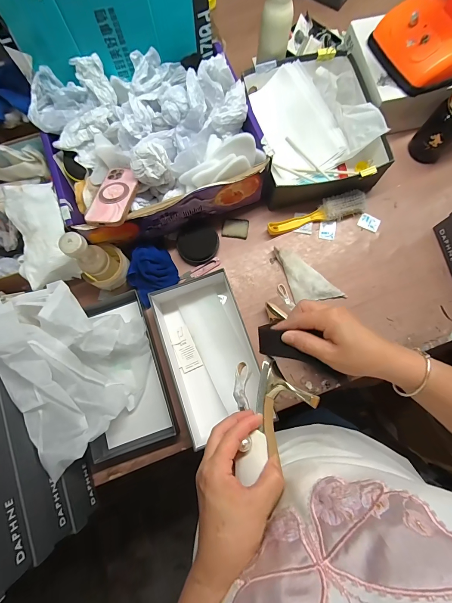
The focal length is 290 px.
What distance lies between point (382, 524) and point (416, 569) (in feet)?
0.11

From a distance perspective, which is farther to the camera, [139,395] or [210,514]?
[139,395]

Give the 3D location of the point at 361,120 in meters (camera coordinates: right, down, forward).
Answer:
(0.286, -0.382, 0.621)

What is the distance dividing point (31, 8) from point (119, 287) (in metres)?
0.47

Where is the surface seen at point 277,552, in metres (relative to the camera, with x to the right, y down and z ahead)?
(0.042, 0.206, 0.241)

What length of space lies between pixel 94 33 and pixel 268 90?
0.38m

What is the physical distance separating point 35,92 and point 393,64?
71.6 centimetres

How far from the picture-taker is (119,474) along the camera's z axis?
576 mm

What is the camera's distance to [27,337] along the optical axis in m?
0.47

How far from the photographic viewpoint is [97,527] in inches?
47.13

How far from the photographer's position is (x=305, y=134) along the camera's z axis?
0.68 metres

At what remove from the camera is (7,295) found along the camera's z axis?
0.57 m

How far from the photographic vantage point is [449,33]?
1.815ft

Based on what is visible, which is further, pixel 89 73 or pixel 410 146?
pixel 410 146

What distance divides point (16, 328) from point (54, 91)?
18.09 inches

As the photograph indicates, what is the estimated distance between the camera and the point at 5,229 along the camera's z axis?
58.6cm

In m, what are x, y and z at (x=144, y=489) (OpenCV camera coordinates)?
(-0.358, 0.822, 1.287)

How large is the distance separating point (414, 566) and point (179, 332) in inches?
19.71

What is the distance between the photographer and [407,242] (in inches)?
26.08

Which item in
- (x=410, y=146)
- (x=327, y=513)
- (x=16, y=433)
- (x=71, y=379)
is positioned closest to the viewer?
(x=327, y=513)

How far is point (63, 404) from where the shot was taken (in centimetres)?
49.4

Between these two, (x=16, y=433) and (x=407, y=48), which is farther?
(x=407, y=48)

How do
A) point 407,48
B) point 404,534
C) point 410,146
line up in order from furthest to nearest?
point 410,146 > point 407,48 > point 404,534
